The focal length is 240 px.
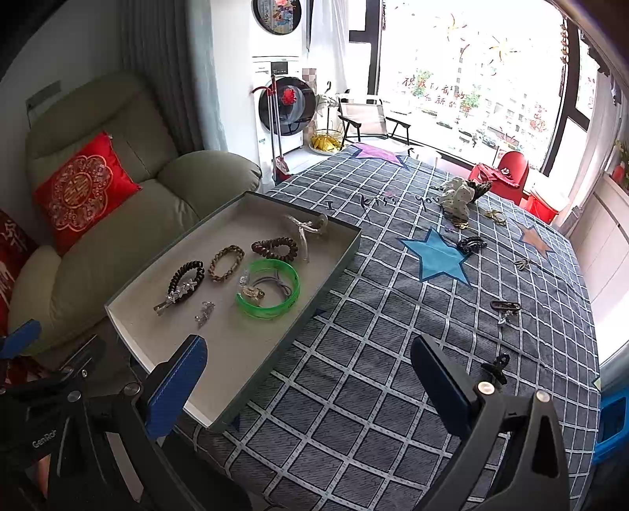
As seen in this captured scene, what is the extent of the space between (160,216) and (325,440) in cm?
61.7

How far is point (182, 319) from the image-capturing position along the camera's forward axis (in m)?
0.251

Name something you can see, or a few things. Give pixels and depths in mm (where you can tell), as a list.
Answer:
- dark clasp (504,307): 260 mm
- brown coil (274,247): 328 mm
- red chair (507,173)
- dark hair tie (470,243)
- tan braided bracelet (226,262)
- shallow grey tray (334,271): 267 mm

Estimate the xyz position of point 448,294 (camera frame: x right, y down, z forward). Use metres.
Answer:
(0.186, 0.033, 0.280)

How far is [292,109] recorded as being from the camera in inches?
63.17

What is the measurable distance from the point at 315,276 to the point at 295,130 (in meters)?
1.863

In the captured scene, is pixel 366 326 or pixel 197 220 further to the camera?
pixel 197 220

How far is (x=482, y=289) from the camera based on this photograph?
28.4cm

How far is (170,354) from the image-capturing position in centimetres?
22.1

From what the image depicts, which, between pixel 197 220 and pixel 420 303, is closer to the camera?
pixel 420 303

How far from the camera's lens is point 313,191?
0.444 m

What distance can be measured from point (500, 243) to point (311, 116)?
1.803 metres

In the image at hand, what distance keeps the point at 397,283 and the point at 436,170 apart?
471 millimetres

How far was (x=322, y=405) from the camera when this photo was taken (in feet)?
0.647

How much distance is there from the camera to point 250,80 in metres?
0.933

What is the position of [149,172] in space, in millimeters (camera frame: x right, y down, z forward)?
(-672, -410, 812)

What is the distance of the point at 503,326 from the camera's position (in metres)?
0.240

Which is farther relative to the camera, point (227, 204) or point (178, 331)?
point (227, 204)
